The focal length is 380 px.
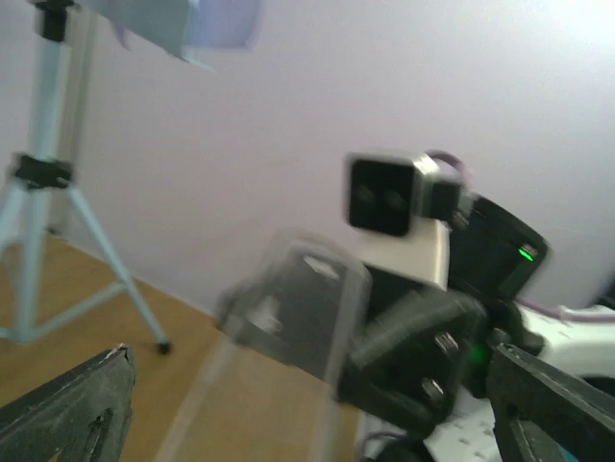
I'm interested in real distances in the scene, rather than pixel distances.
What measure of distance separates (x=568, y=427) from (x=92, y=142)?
82.9cm

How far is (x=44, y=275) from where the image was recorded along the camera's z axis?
648 mm

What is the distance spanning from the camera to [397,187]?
0.201 meters

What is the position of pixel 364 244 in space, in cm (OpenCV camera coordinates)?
(3.5, 0.6, 22.5)

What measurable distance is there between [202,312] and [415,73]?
1.822 ft

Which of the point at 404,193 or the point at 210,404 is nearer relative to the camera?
the point at 404,193

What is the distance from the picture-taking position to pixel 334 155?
0.628m

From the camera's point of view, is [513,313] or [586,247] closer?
[513,313]

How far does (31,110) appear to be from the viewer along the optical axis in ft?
2.135

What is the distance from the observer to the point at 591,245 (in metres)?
0.583

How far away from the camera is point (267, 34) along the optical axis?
23.46 inches

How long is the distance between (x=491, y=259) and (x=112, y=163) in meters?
0.703

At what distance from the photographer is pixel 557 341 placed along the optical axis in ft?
1.062

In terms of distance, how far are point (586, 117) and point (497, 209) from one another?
0.414 meters

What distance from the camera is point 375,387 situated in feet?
0.481

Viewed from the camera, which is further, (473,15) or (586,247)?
(586,247)

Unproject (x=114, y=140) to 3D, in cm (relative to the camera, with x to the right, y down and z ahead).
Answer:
(-36.3, -18.0, 71.1)

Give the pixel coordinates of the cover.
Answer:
[293,309]
